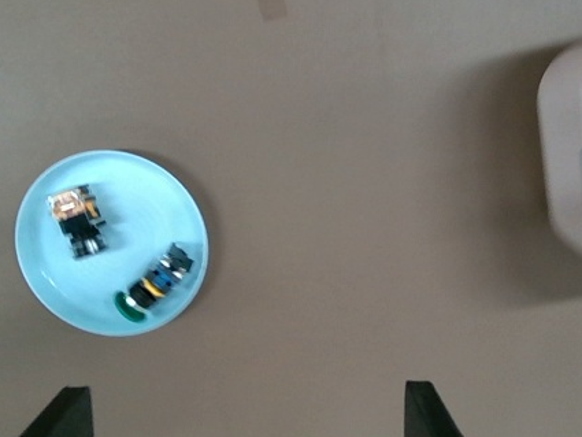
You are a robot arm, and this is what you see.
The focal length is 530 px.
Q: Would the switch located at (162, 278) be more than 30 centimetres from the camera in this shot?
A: yep
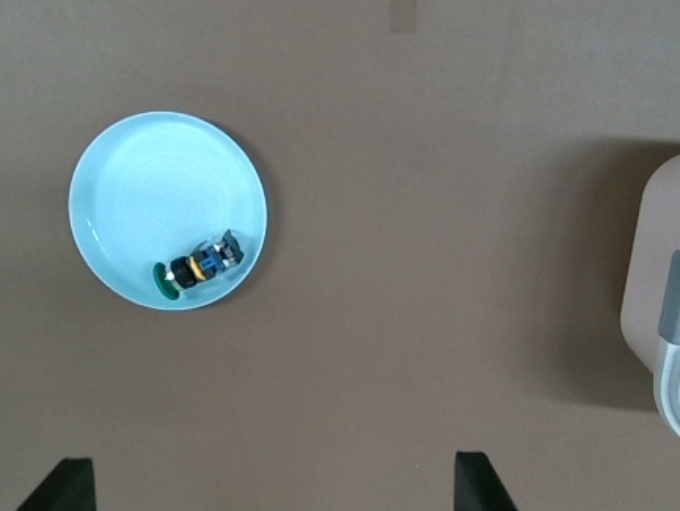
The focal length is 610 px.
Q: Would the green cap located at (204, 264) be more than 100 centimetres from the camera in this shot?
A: nope
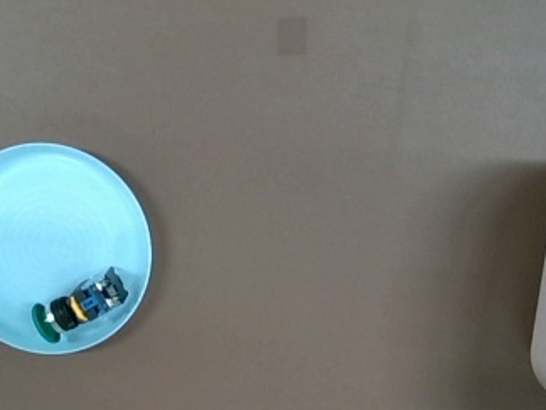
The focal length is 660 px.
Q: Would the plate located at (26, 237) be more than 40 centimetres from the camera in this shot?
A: yep
